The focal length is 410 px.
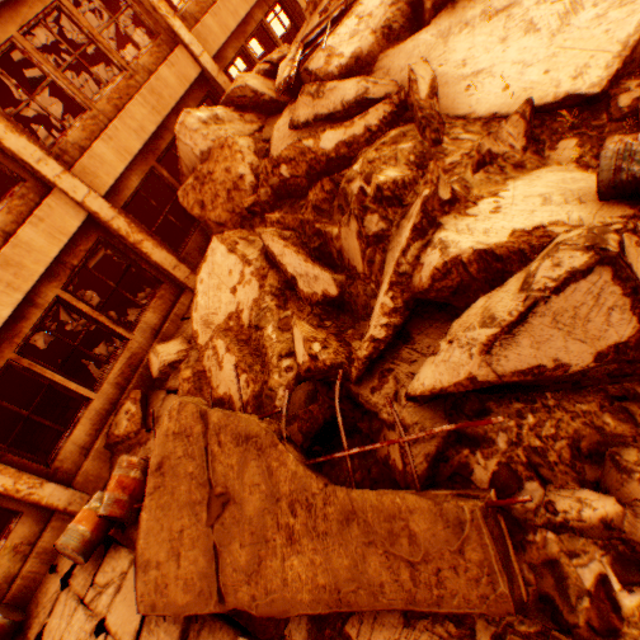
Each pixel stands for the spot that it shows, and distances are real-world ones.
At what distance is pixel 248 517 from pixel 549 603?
2.36 metres

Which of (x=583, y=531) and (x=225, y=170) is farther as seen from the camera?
(x=225, y=170)

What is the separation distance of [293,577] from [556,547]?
6.41ft

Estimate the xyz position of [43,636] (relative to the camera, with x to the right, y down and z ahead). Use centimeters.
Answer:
(-414, 475, 568)

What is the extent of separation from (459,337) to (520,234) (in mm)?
1107

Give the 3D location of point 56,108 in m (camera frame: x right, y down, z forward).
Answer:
(-9.51, -7.56, 14.85)

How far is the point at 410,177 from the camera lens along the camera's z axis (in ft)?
17.1

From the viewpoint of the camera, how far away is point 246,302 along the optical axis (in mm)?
6051

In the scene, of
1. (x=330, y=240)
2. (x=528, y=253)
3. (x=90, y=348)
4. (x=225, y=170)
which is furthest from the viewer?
(x=90, y=348)

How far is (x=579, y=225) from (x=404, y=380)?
1.92 m

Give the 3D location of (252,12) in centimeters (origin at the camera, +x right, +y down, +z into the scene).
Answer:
(-194, -864, 1199)

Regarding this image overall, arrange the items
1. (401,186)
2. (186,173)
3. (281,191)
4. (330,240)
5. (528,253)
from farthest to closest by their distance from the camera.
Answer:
(186,173) → (281,191) → (330,240) → (401,186) → (528,253)

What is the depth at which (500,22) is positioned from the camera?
650cm

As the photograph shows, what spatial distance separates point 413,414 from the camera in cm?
352

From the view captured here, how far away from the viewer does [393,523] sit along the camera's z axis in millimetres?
2751

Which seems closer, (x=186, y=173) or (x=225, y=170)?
(x=225, y=170)

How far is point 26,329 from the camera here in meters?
7.02

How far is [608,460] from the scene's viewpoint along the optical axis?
3062mm

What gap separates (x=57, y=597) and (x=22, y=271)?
5398mm

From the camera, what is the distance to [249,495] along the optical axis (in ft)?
11.6

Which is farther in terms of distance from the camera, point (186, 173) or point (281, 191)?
point (186, 173)

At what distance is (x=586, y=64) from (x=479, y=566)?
19.8 ft

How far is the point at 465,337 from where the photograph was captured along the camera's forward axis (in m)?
3.04
